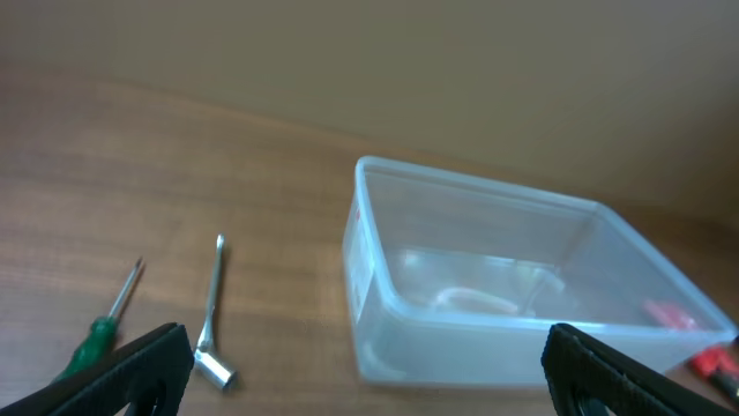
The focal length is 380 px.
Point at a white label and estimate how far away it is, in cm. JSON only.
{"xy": [360, 264], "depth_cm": 30.3}
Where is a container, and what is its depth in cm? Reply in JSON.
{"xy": [486, 259], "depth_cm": 45.6}
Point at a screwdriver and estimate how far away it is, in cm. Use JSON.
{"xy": [94, 348], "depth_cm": 23.6}
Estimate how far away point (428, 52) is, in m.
0.566
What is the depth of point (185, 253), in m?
0.332
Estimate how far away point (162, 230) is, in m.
0.347
